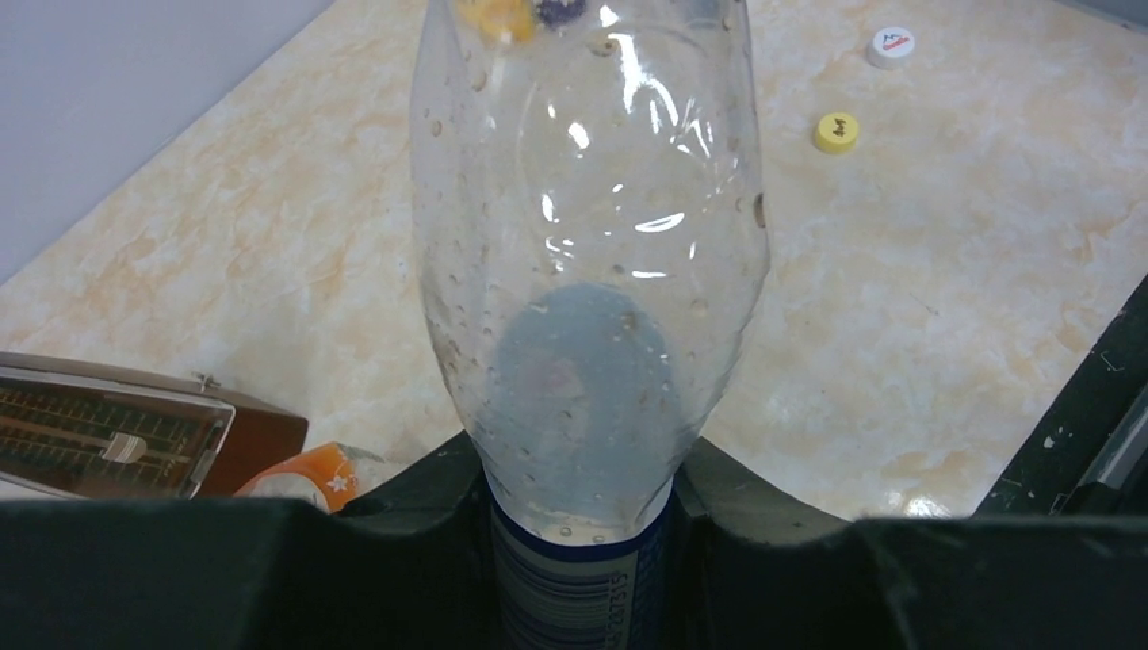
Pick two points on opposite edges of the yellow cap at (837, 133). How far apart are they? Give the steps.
Actual size ≈ 3.2 cm
Edge pixels: (814, 133), (858, 133)
Size in the image = 858 - 814 = 44 px
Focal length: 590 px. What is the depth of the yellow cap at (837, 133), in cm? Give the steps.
Depth = focal length * actual size / size in the image = 590 * 3.2 / 44 = 42.9 cm
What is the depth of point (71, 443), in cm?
29.5
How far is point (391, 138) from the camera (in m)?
0.514
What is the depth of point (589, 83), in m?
0.077
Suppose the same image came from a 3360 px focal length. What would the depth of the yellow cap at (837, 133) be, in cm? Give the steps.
Depth = focal length * actual size / size in the image = 3360 * 3.2 / 44 = 244.4 cm
